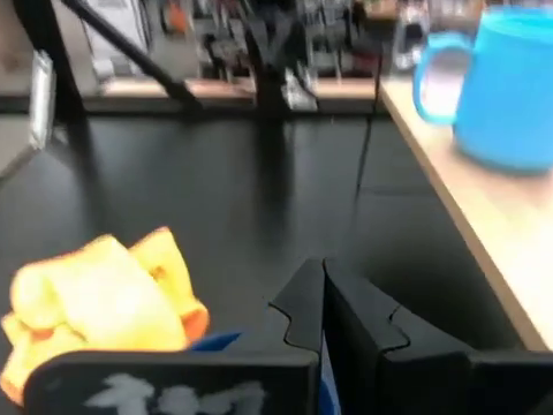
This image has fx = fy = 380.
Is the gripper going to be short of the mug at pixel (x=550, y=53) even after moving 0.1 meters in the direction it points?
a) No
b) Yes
b)
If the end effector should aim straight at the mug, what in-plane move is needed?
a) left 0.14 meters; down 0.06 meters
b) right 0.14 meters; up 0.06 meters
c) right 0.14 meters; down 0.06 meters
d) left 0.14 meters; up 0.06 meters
b)
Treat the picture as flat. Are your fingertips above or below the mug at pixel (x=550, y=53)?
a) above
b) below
b)
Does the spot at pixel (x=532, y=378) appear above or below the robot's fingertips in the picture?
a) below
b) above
a)
